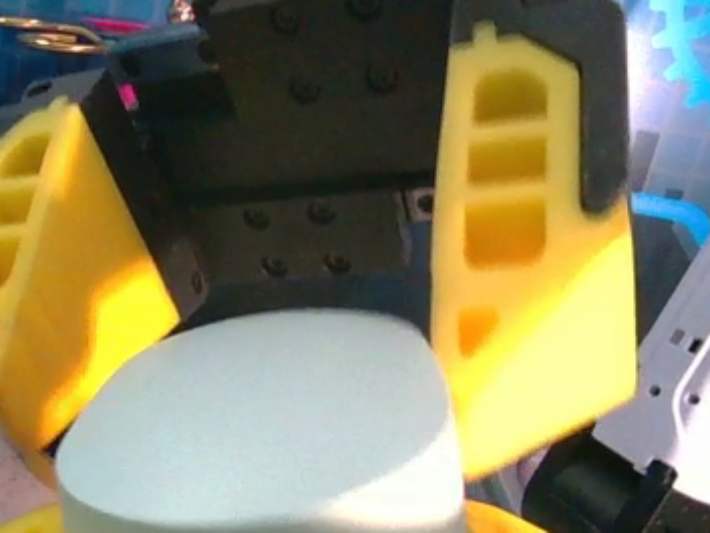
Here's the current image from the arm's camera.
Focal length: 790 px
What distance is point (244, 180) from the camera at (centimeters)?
17.7 cm
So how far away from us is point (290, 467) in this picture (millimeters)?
67 mm
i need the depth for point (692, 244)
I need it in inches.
29.3 in
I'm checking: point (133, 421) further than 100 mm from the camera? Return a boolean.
false
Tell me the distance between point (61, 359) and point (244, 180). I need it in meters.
0.063 m
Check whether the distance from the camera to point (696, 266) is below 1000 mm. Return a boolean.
true
